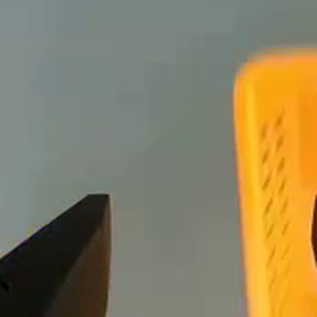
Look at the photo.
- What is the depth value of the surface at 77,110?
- 21.7 cm
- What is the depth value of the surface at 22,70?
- 21.9 cm
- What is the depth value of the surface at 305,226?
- 20.3 cm
